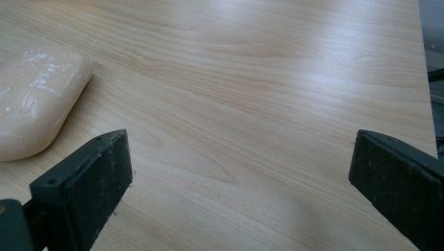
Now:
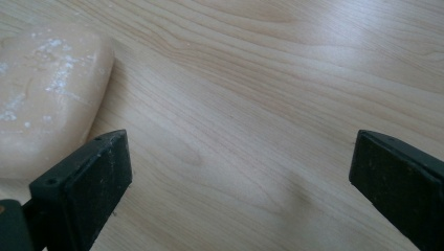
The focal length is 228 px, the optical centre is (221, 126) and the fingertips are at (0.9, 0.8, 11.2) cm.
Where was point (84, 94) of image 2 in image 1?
[61, 90]
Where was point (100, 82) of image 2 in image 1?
[76, 83]
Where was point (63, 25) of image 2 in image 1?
[51, 46]
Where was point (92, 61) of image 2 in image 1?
[71, 67]
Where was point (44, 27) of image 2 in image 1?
[35, 48]
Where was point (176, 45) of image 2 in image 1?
[147, 63]
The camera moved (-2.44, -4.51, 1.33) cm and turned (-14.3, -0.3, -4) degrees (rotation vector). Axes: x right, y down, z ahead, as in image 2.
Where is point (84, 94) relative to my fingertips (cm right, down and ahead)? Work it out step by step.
Match in image 1: (61, 90)
Lens distortion: small
With the camera's turn undone = (61, 90) rotated by (14.3, 0.3, 4) degrees = (55, 16)
Parallax in y = 16 - 94 = -78 px
Pixels from centre = 16 - 126 = -110 px
Depth = (focal length * move down - pixels from centre * move ahead) / parallax = (228 * (-4.51) - (-110) * 1.33) / (-78) = (-1028.28 - (-146.3)) / (-78) = -881.98 / (-78) = 11.3 cm
Right of the camera = (x - centre x) * depth / focal length = (84 - 221) * 11.3 / 228 = -6.8 cm
Down from the camera = (y - centre y) * depth / focal length = (94 - 126) * 11.3 / 228 = -1.6 cm
From the fingertips = (right, down, depth) - fingertips = (-6.8, -1.6, 11.3) - (0.9, 0.8, 11.2) = (-7.7, -2.4, 0.1) cm
Between the fingers? no
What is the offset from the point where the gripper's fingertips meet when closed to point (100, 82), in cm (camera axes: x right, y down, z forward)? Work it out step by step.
Match in image 1: (76, 83)
Lens distortion: small
With the camera's turn undone = (76, 83) rotated by (14.3, 0.3, 4) degrees = (70, 9)
Parallax in y = 9 - 82 = -73 px
Pixels from centre = 9 - 126 = -117 px
Depth = (focal length * move down - pixels from centre * move ahead) / parallax = (228 * (-4.51) - (-117) * 1.33) / (-73) = (-1028.28 - (-155.61)) / (-73) = -872.67 / (-73) = 12.0 cm
Right of the camera = (x - centre x) * depth / focal length = (100 - 221) * 12.0 / 228 = -6.4 cm
Down from the camera = (y - centre y) * depth / focal length = (82 - 126) * 12.0 / 228 = -2.3 cm
From the fingertips = (right, down, depth) - fingertips = (-6.4, -2.3, 12.0) - (0.9, 0.8, 11.2) = (-7.3, -3.1, 0.8) cm
Between the fingers? no
